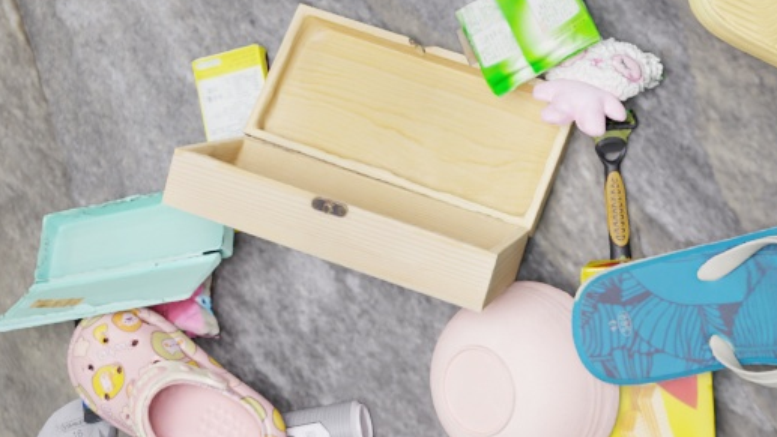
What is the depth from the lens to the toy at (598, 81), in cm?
105.5
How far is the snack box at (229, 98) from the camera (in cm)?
115.3
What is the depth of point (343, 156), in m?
0.999
